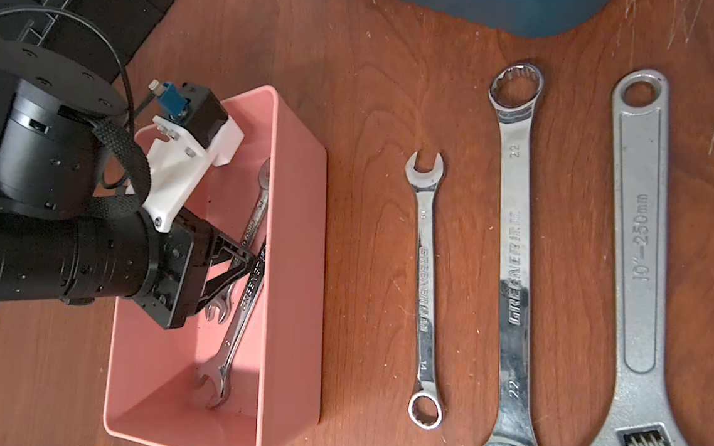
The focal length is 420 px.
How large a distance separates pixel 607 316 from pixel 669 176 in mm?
79

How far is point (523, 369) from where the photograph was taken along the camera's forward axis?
0.836 feet

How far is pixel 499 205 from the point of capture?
28.8cm

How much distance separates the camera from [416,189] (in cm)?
31.4

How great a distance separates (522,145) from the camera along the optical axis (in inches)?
11.20

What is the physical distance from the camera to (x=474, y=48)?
32.0 centimetres

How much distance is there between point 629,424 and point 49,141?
30.9 cm

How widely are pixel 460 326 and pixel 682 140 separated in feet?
0.510

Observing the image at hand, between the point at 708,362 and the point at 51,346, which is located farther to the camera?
the point at 51,346

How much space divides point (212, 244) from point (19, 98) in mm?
147

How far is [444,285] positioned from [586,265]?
0.083 meters

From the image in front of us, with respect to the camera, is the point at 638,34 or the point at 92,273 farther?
the point at 638,34

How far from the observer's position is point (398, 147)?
0.331m

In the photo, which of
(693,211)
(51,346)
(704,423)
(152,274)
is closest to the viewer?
(704,423)

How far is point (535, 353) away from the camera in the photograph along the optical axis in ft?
0.852

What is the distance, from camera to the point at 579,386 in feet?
0.810

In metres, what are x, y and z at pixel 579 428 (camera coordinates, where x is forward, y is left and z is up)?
(0.242, -0.124, -0.108)

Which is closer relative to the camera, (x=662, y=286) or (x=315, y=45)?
(x=662, y=286)

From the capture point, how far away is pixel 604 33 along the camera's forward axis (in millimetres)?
283

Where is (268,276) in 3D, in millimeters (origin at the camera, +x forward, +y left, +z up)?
(254, 56, -31)

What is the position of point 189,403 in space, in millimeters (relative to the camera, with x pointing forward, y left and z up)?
(356, 151, -151)

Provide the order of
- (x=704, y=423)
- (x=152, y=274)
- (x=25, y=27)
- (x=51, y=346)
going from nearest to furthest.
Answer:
(x=704, y=423)
(x=152, y=274)
(x=25, y=27)
(x=51, y=346)

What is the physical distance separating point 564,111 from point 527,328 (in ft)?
0.423
